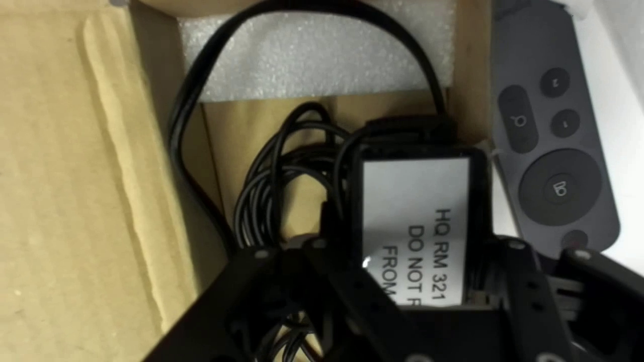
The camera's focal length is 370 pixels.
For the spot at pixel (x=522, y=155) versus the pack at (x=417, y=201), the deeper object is the spot at pixel (x=522, y=155).
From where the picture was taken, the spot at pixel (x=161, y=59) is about 142 mm away.
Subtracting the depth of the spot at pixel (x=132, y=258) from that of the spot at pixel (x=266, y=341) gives -21 mm.
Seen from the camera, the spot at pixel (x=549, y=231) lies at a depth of 182 mm.
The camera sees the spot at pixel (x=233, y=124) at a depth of 171 mm.
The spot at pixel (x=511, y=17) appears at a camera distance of 156 mm.
